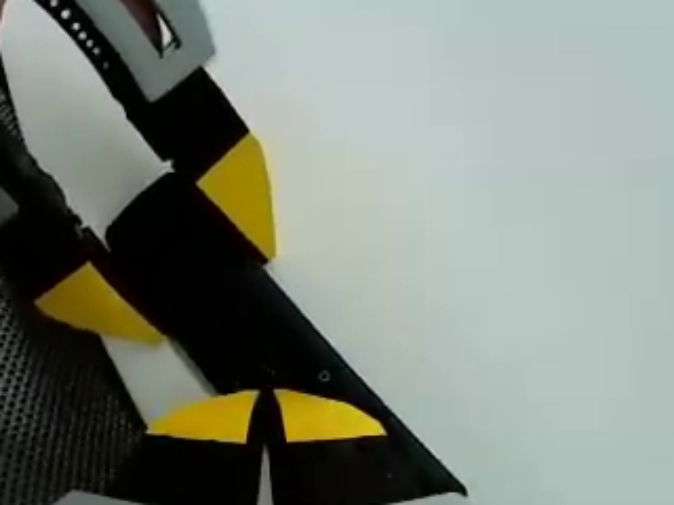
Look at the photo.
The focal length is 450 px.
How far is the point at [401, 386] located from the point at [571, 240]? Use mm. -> That's roughly 95 millimeters.
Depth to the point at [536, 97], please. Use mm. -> That's 188 millimeters.
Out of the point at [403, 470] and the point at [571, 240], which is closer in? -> Should be the point at [403, 470].
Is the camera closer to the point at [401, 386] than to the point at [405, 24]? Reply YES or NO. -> YES.
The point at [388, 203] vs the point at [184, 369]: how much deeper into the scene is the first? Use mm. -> The point at [388, 203] is farther by 24 millimeters.
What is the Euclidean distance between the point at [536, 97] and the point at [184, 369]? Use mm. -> About 190 millimeters apart.
